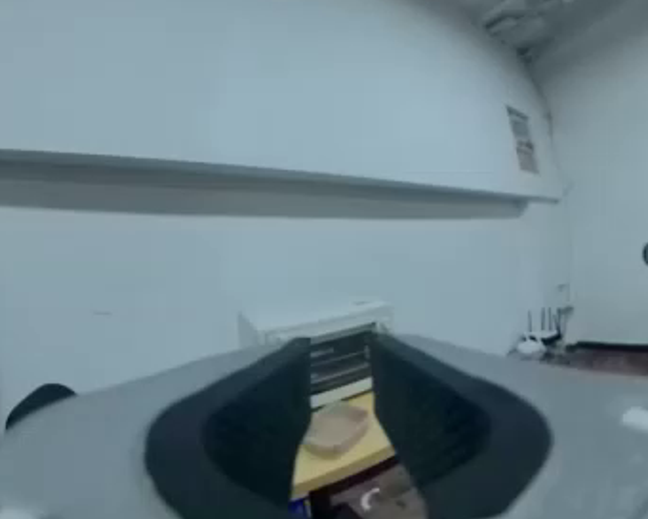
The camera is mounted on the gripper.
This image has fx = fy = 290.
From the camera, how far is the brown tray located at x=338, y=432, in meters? 0.802 m
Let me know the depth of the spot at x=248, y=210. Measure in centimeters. 116.6 cm
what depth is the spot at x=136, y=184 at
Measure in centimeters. 94.5 cm
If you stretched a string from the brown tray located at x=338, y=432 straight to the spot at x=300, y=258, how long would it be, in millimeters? 716 mm
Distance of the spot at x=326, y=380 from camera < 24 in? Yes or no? No
